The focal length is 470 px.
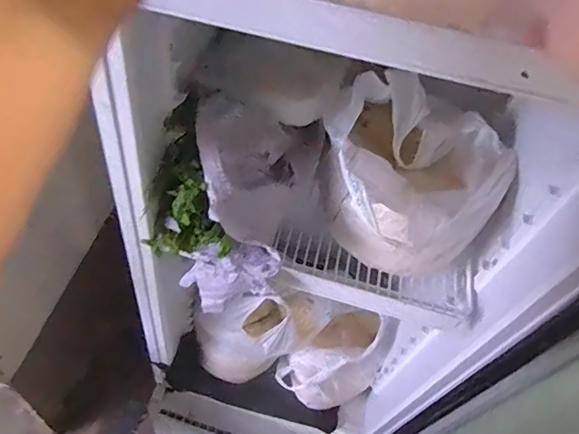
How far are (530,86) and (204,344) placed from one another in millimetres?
798

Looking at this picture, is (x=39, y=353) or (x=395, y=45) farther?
(x=39, y=353)

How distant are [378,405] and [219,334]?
1.325ft

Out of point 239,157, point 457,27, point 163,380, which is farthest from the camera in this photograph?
point 163,380

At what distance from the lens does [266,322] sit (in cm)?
100.8

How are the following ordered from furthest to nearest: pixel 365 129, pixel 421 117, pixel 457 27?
pixel 365 129, pixel 421 117, pixel 457 27

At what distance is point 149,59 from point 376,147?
0.420m

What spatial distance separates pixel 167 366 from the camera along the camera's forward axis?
1009mm

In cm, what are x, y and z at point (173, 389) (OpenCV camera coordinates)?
(-26.1, 38.9, 101.1)

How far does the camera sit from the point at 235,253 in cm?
59.7

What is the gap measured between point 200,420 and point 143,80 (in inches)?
31.93

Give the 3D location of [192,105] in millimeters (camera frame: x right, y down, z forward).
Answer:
(-119, -135, 567)

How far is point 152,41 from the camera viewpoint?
0.460 m

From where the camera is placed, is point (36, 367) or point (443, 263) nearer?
point (443, 263)

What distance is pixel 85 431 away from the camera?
133.2 cm

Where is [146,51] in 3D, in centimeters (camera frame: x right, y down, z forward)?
(-14.1, -16.2, 45.5)

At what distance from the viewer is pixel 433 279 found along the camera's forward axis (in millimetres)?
695

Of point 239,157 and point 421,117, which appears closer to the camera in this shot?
point 239,157

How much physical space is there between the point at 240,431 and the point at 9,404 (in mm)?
488

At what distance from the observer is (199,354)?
3.301 feet

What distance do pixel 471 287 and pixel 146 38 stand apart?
52.1 cm

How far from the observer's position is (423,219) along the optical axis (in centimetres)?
57.0

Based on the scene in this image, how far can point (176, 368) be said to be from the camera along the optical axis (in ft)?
3.319
